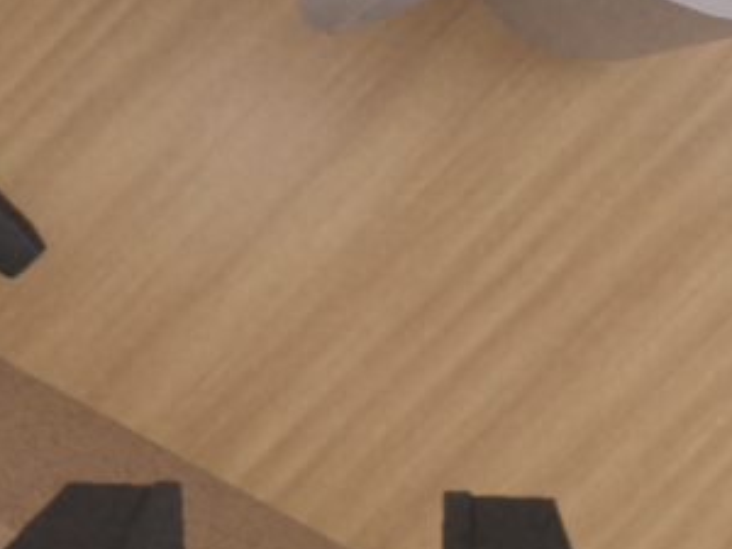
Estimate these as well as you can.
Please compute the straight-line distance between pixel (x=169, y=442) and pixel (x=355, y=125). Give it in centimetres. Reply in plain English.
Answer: Straight line: 8.3 centimeters.
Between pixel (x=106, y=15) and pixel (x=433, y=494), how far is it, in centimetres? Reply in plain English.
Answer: About 12.8 centimeters, straight-line.
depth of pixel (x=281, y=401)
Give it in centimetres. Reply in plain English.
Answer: Pixel (x=281, y=401) sits about 26.9 centimeters away.
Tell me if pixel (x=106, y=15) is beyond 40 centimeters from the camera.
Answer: no
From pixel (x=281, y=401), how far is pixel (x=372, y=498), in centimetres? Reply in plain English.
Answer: Close to 3.1 centimeters.
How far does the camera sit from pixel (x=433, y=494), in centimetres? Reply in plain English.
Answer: Depth: 27.2 centimeters.
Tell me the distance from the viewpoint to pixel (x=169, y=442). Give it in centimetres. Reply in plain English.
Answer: 26.9 centimeters from the camera.
